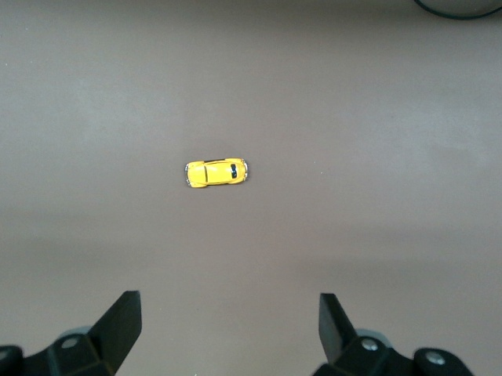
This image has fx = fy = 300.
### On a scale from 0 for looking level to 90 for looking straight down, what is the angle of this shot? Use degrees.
About 84 degrees.

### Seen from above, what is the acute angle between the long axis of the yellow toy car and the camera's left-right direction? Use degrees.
About 4 degrees.

